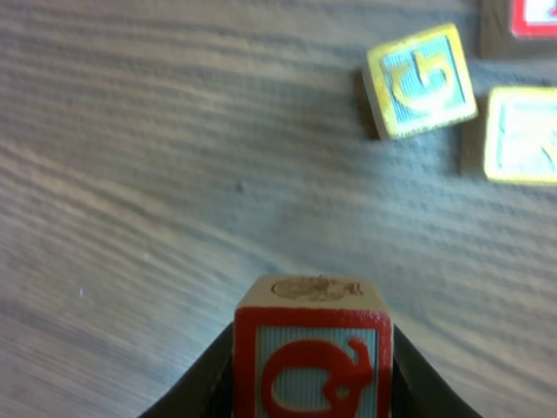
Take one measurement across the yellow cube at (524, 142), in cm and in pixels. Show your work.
Actual size ≈ 3.0 cm
Endpoints: (522, 184), (528, 87)
Apparent size = √((528 - 522)² + (184 - 87)²) = 97 px
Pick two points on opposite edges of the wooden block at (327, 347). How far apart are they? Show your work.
Actual size ≈ 3.0 cm
Endpoints: (234, 347), (392, 347)
Apparent size = 392 - 234 = 158 px
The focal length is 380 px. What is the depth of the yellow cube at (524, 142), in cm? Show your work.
Depth = focal length × actual size / apparent size = 380 × 3.0 / 97 = 11.8 cm
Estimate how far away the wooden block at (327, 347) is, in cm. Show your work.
Depth = focal length × actual size / apparent size = 380 × 3.0 / 158 = 7.2 cm
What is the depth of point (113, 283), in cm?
17.4
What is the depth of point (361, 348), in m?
0.073
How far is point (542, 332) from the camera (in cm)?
15.7
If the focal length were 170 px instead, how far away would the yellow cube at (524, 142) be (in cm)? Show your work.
Depth = focal length × actual size / apparent size = 170 × 3.0 / 97 = 5.3 cm
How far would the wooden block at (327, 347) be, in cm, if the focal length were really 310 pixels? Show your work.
Depth = focal length × actual size / apparent size = 310 × 3.0 / 158 = 5.9 cm
